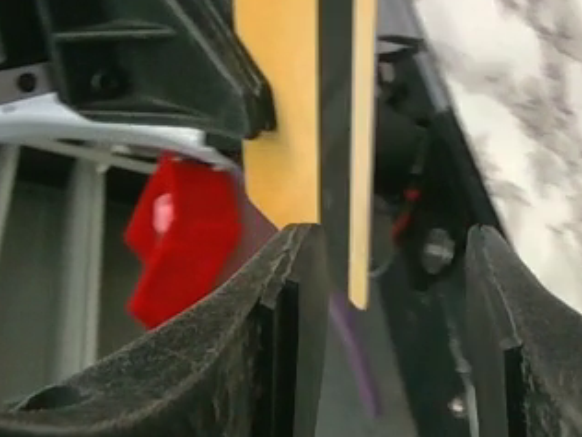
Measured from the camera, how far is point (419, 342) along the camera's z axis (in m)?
0.530

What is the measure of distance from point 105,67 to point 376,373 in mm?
384

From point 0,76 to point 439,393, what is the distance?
1.126ft

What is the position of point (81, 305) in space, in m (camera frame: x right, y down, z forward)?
(-0.585, 0.241, 2.453)

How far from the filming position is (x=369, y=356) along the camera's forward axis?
1.911 ft

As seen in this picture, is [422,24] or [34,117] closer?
[34,117]

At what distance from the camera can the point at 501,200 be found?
481mm

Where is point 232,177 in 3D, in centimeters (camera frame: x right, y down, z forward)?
(-6.2, -4.7, 92.9)

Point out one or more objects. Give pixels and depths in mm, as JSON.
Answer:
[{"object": "credit card", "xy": [308, 80], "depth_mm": 167}]

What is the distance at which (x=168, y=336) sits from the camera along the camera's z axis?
0.317 feet

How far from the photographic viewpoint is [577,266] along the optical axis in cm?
41.0

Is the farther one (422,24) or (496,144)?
(422,24)

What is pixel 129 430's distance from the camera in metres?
0.058

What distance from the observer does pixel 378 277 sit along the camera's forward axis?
59.4 cm

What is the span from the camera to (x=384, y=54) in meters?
0.632

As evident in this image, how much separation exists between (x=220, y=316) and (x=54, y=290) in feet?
8.097

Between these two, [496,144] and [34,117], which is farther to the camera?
[34,117]

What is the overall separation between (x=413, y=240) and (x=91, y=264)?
211.6cm
